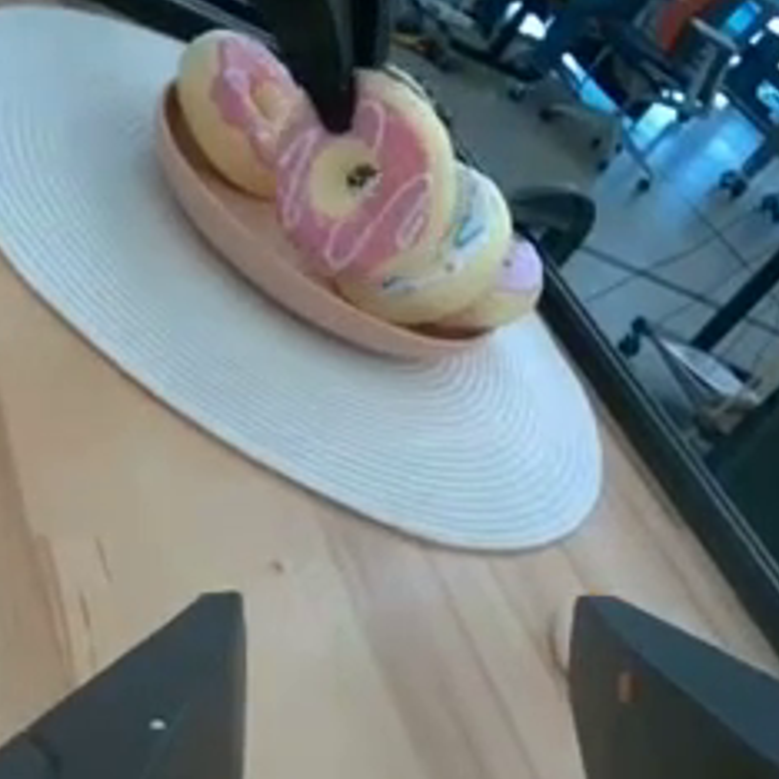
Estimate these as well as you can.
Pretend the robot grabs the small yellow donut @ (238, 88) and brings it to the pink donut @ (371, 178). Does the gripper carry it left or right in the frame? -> Right.
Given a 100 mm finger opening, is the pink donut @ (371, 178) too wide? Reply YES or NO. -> NO.
